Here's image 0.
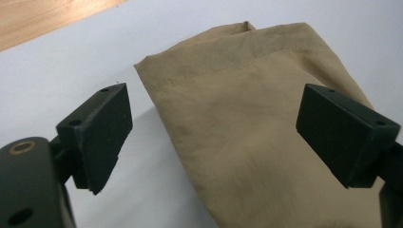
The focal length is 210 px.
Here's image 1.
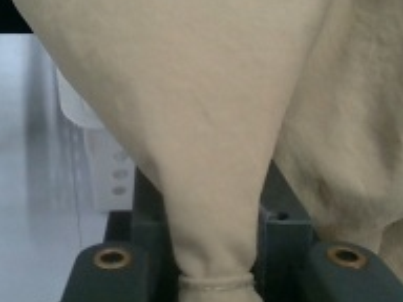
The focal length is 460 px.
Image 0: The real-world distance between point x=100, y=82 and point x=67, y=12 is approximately 109 mm.
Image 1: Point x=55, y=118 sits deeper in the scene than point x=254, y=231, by 229 mm.
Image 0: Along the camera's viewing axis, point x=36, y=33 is 211 mm out.
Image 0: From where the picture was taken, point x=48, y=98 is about 174 mm away.
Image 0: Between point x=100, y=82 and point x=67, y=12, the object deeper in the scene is point x=67, y=12.
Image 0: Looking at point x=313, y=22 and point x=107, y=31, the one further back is point x=313, y=22.
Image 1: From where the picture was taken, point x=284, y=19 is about 94 mm away.
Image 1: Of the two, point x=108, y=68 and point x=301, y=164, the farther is point x=301, y=164.
